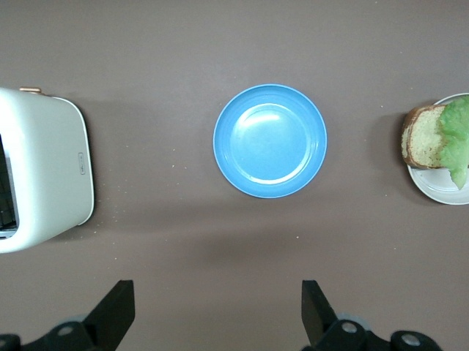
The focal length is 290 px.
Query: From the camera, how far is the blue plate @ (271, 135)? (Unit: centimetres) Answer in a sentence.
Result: The blue plate @ (271, 135) has a depth from the camera of 50.8 centimetres.
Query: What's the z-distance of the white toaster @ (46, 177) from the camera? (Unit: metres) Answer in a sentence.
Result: In this image, the depth of the white toaster @ (46, 177) is roughly 0.391 metres.
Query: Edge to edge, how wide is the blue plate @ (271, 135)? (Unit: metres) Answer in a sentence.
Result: The blue plate @ (271, 135) measures 0.198 metres across.
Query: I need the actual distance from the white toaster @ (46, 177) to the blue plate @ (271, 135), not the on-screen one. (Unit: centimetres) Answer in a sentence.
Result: The vector from the white toaster @ (46, 177) to the blue plate @ (271, 135) has a length of 35.5 centimetres.
